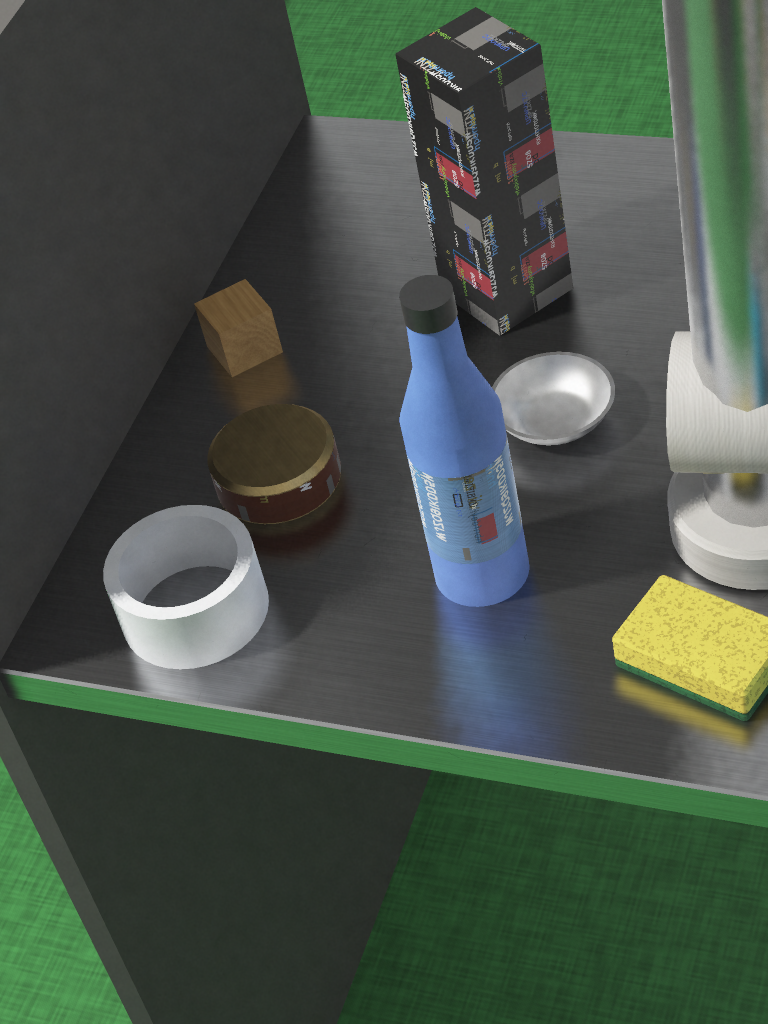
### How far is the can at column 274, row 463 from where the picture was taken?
1.37 m

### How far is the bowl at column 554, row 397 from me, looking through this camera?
1.41 m

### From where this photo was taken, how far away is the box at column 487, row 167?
1.37 m

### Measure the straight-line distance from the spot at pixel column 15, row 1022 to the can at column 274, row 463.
0.96 m

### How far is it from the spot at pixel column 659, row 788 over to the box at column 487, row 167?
0.43 m

